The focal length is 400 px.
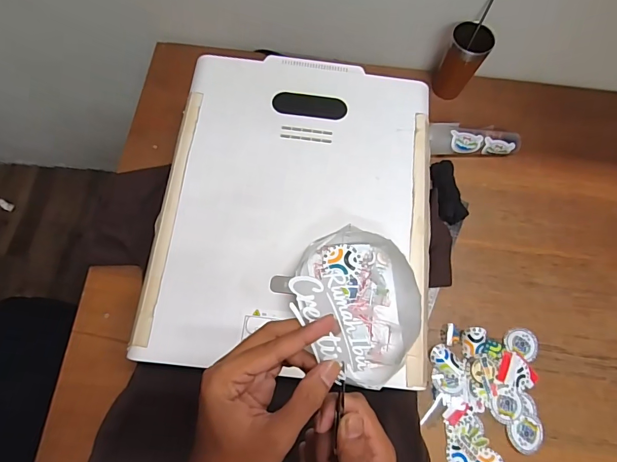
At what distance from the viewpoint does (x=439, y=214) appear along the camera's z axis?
777 mm

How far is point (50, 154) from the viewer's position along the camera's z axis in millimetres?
1679

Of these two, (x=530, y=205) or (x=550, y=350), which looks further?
(x=530, y=205)

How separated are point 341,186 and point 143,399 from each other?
1.448ft

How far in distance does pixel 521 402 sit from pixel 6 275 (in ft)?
5.712

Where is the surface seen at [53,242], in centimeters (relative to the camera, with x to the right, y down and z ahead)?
(-100.1, 4.7, 156.7)

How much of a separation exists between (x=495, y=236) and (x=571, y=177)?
0.777 ft

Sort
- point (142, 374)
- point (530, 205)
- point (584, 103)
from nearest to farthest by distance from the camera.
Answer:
point (142, 374) < point (530, 205) < point (584, 103)

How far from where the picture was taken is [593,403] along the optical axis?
688mm

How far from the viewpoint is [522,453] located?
2.128 feet

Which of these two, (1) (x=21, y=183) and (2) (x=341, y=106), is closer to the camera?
(2) (x=341, y=106)

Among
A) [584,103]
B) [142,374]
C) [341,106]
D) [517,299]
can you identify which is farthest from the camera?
[584,103]

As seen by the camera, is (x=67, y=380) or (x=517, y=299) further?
(x=517, y=299)

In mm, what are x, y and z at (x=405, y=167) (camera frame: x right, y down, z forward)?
(153, -101, 629)

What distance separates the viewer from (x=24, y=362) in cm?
97.2

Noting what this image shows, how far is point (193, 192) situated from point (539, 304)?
2.126ft

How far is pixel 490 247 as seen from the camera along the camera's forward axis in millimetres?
768

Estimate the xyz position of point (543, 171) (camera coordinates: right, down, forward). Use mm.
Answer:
(507, -129, 856)

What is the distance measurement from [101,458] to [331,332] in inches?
20.49

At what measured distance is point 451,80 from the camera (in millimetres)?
835

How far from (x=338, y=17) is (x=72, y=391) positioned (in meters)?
1.060

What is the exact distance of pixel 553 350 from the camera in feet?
2.339

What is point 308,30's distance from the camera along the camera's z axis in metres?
1.137
